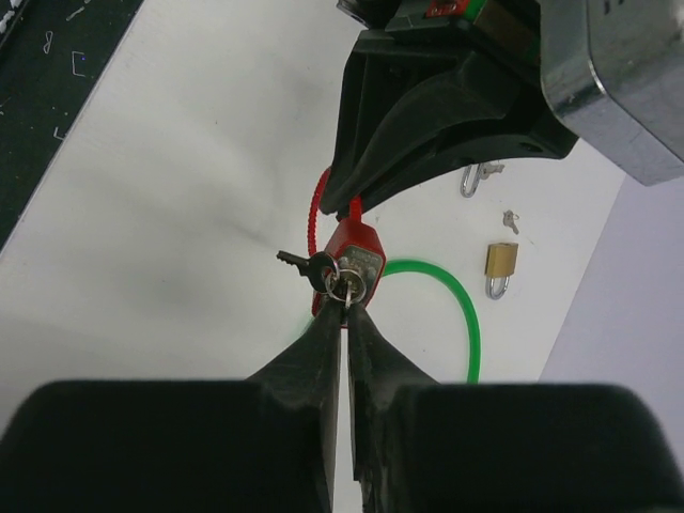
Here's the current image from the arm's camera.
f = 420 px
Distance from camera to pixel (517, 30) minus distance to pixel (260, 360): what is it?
-23.4 cm

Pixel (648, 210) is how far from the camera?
66.1 cm

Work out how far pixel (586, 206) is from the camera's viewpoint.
63.8 cm

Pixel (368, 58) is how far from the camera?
17.6 cm

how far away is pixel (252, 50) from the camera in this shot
28.9 cm

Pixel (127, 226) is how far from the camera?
26.6 cm

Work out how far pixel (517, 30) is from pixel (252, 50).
22.4 cm

